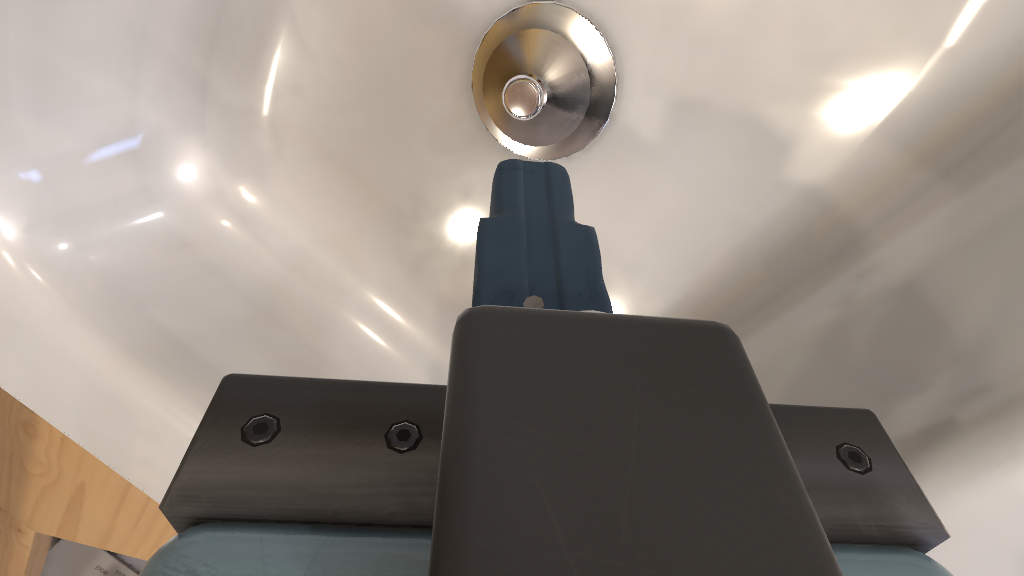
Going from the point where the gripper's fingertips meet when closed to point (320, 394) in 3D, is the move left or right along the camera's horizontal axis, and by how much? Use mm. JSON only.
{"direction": "left", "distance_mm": 30}

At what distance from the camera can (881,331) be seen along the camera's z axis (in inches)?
6.94

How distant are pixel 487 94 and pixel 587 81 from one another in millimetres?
41

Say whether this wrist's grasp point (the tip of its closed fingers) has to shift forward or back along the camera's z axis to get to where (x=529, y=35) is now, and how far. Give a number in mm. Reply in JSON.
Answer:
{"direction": "forward", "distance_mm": 45}

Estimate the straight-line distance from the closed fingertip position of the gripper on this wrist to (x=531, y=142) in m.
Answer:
0.073

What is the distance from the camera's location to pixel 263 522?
6.1 centimetres

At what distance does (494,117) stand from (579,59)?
0.041m

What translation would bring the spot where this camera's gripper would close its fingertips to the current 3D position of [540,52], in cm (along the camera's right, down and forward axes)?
(0.6, -6.4, 4.5)

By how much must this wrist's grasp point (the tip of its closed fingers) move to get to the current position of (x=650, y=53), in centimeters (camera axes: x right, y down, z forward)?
(4.8, -6.4, 4.7)

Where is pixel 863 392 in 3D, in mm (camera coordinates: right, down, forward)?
(112, 33, 170)

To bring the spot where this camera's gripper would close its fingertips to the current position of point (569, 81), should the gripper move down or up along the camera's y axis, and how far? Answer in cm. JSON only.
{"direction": "up", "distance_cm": 5.4}

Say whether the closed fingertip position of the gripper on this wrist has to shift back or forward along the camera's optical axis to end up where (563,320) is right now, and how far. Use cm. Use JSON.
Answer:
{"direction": "back", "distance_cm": 10.0}

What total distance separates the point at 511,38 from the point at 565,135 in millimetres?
42

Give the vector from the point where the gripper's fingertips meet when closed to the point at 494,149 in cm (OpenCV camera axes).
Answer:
(-1.2, -3.7, 8.4)

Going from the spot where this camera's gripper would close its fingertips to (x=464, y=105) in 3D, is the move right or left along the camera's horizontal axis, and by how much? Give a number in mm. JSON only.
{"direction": "left", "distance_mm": 25}

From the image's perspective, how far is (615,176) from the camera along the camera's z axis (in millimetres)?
229

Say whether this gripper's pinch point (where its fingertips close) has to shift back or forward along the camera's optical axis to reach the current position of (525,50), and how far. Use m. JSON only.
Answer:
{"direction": "forward", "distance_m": 0.047}

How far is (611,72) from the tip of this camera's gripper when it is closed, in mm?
86

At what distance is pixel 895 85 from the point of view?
0.592ft

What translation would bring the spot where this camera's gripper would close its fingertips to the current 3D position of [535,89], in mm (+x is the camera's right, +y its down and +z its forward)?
(4, -46, 35)
